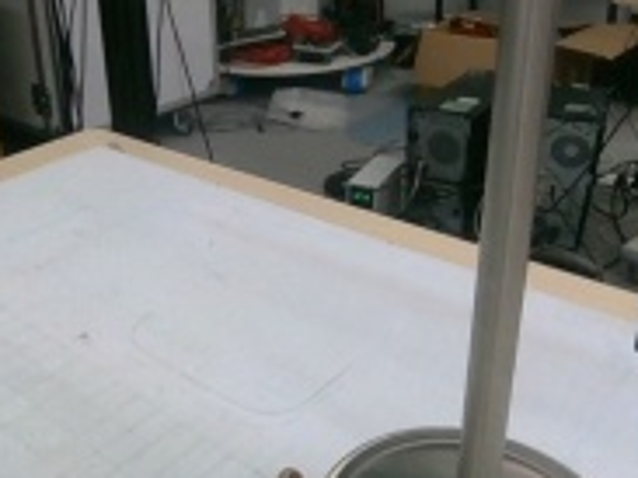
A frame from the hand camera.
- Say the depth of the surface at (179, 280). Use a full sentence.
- From the viewpoint of this photo, the surface at (179, 280) is 0.59 m away.
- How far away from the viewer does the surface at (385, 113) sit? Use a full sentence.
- The distance from the camera to the surface at (385, 113) is 2.86 m.
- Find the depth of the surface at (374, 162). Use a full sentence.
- Relative to the camera, the surface at (374, 162) sits at a depth of 2.07 m.
